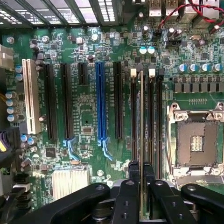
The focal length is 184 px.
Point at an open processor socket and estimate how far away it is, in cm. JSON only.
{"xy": [198, 140], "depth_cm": 22.6}
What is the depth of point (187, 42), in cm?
21.5
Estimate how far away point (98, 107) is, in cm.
21.8
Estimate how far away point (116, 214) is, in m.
0.07
